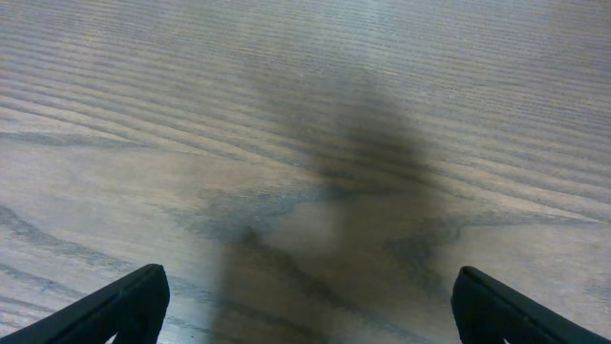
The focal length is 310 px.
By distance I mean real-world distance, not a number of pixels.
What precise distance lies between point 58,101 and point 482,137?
266 millimetres

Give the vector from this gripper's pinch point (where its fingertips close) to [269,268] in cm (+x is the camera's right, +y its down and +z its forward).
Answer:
(-1.9, 1.6, 6.4)

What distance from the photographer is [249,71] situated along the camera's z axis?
203mm

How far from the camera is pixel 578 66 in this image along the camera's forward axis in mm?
201

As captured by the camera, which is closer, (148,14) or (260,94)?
(260,94)

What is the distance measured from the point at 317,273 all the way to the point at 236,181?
0.222ft

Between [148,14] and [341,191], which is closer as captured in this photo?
[341,191]

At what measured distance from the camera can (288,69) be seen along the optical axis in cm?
20.3

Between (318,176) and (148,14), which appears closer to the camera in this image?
(318,176)

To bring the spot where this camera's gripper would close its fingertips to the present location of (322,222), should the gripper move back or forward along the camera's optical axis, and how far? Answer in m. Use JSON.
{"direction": "forward", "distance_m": 0.072}

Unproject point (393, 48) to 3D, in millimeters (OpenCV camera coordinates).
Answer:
(58, -84, 208)

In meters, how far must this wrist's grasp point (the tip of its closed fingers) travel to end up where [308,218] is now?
0.074

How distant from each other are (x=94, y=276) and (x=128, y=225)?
3.0 cm

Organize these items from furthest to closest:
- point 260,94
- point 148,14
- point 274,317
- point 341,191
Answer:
point 148,14 > point 260,94 > point 341,191 > point 274,317

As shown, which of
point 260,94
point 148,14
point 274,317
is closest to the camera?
point 274,317

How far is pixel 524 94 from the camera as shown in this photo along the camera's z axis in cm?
19.4

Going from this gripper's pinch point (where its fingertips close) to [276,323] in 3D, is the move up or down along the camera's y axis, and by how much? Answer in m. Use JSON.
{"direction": "down", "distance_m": 0.040}

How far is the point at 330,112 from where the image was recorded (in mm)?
191

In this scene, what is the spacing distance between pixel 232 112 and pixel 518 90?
7.15 inches

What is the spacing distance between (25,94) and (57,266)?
0.391 feet

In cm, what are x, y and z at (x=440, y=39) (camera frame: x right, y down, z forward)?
(9.1, -9.1, 21.0)

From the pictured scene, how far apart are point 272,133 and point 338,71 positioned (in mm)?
61

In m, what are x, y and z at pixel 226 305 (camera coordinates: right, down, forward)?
(-0.040, 0.066, 0.154)

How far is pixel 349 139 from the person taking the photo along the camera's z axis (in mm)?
185

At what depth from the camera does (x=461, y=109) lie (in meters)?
0.191

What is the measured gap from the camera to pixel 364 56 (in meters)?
0.206

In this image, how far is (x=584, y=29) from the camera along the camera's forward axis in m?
0.212
